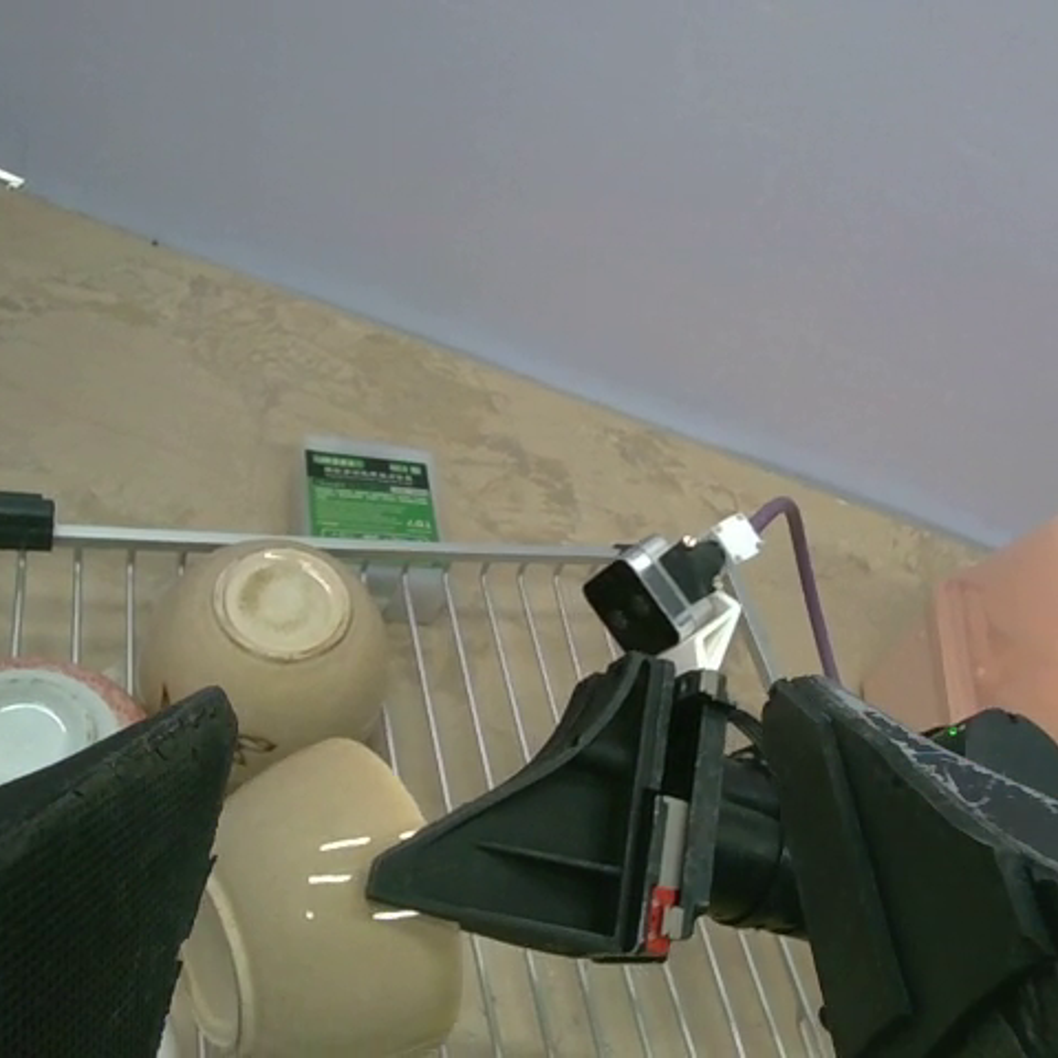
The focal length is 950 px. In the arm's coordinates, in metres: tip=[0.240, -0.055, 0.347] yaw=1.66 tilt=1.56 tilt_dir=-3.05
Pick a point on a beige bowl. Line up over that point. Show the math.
Beige bowl: at (320, 970)
Where the gripper would land: (291, 1011)
Gap right in the picture ≈ 0.006 m
Gap up in the picture ≈ 0.010 m
Picture right, in the arm's axes = (cos(yaw), sin(yaw)) = (cos(1.66), sin(1.66)) = (-0.089, 0.996)
Picture up, in the arm's axes = (-sin(yaw), cos(yaw)) = (-0.996, -0.089)
Move = gap right × picture right + gap up × picture up = 0.006 × (-0.089, 0.996) + 0.010 × (-0.996, -0.089) = (-0.010, 0.005) m
Target = tip + move = (0.240, -0.055) + (-0.010, 0.005) = (0.230, -0.050) m
Distance to move = √((-0.010)² + 0.005²) = 0.011 m
Already lined up (within 0.02 m)? 0.011 < 0.02, so yes
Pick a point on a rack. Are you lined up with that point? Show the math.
Rack: at (494, 655)
Where the gripper would land: (291, 1011)
Gap right in the picture ≈ 0.105 m
Gap up in the picture ≈ 0.250 m
Picture right, in the arm's axes = (cos(yaw), sin(yaw)) = (cos(1.66), sin(1.66)) = (-0.089, 0.996)
Picture up, in the arm's axes = (-sin(yaw), cos(yaw)) = (-0.996, -0.089)
Move = gap right × picture right + gap up × picture up = 0.105 × (-0.089, 0.996) + 0.250 × (-0.996, -0.089) = (-0.258, 0.082) m
Target = tip + move = (0.240, -0.055) + (-0.258, 0.082) = (-0.018, 0.027) m
Distance to move = √((-0.258)² + 0.082²) = 0.271 m
Lined up (within 0.02 m)? 0.271 ≥ 0.02, so no
